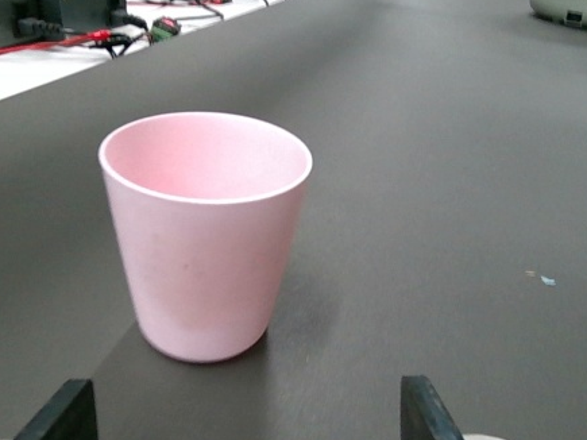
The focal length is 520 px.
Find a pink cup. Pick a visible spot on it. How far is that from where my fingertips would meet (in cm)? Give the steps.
Where the fingertips would meet: at (250, 412), depth ~ 16.4 cm
Pink cup: at (207, 232), depth ~ 16.5 cm
Forward = object depth - fingertip depth = 16.5 - 16.4 = 0.1 cm
Right of the fingertips ~ -1.4 cm
Down from the fingertips ~ -5.7 cm
Straight-line distance = sqrt(forward**2 + right**2 + down**2) = sqrt(0.1**2 + (-1.4)**2 + (-5.7)**2) = 5.9 cm
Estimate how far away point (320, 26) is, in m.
0.815
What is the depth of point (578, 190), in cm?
38.6
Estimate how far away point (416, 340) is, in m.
0.233
